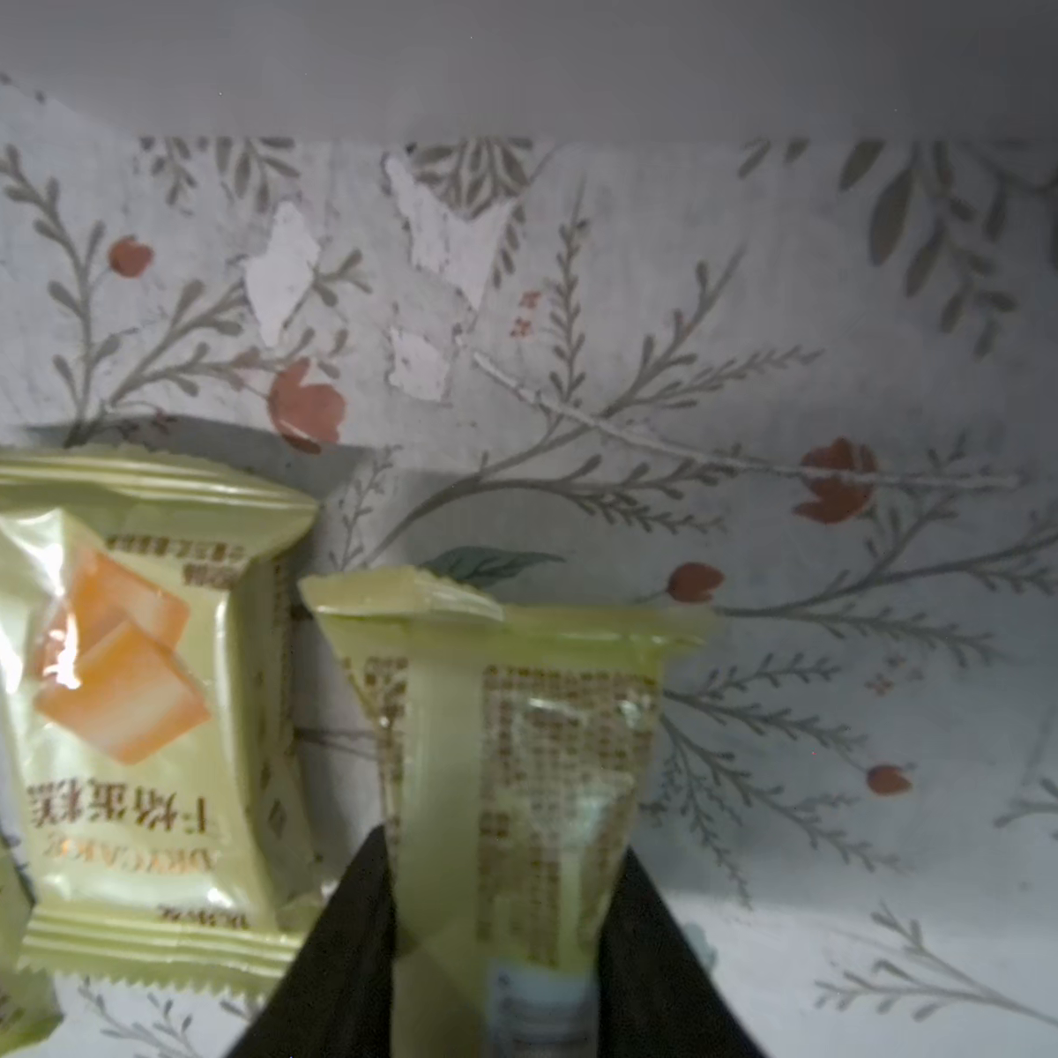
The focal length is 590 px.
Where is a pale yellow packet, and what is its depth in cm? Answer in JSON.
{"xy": [124, 545], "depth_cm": 8.0}
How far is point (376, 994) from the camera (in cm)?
7.1
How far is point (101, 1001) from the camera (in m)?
0.13
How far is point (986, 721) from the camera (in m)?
0.10
